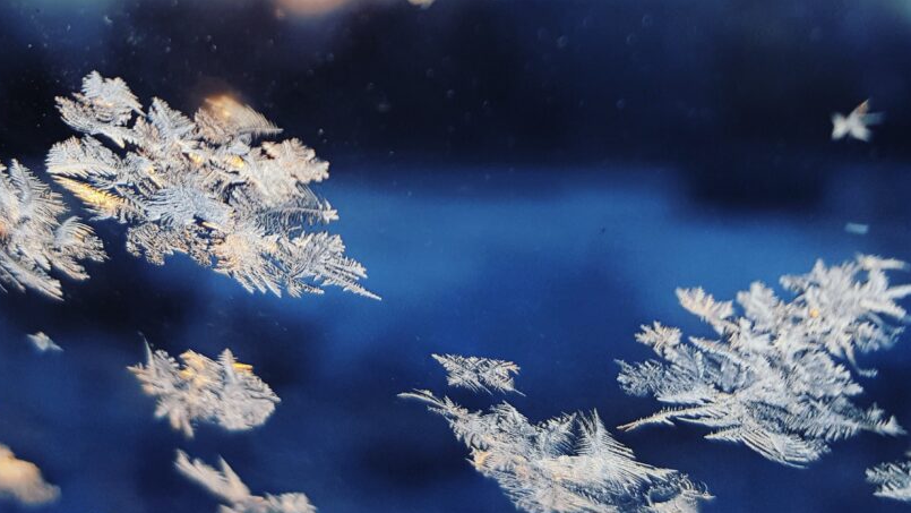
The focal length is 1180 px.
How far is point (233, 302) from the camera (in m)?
0.05
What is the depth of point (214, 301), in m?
0.05
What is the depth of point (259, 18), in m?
0.04
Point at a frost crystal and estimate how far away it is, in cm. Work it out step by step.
Location: (203, 189)
Endpoints: (59, 109), (374, 295)
Size in pixels = √((374 - 59)² + (295 - 109)²) = 366 px
True size ≈ 1.4 cm
Depth = focal length · true size / size in pixels = 1180 · 1.4 / 366 = 4.5 cm
